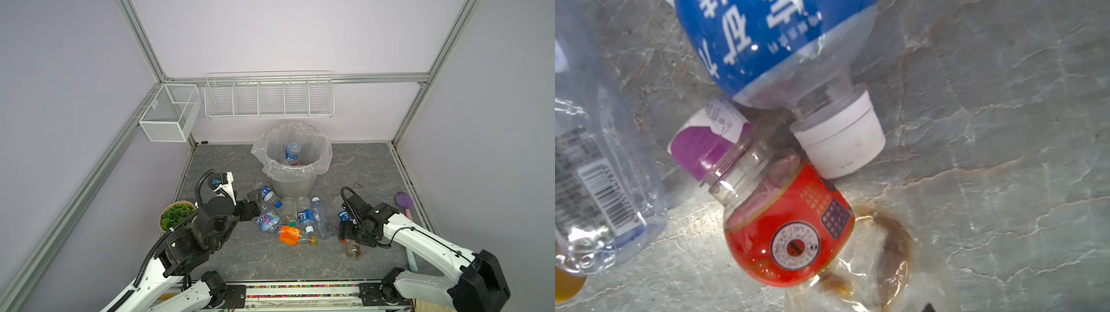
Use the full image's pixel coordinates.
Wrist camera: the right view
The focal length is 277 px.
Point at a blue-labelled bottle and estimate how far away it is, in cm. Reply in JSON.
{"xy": [770, 12], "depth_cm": 7.0}
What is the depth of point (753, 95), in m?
0.09
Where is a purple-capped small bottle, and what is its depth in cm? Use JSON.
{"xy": [702, 144], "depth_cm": 10.4}
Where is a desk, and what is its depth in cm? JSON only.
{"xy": [1042, 106], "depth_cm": 13.0}
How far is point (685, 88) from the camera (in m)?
0.14
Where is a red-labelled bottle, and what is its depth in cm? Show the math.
Position in the image: (787, 234)
Edges: (683, 127), (827, 264)
Size in pixels = sqrt((827 - 683)**2 + (264 - 127)**2) = 199 px
Real size ~ 7.2 cm
Depth = focal length * real size / size in pixels = 277 * 7.2 / 199 = 10.0 cm
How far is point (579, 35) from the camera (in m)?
0.14
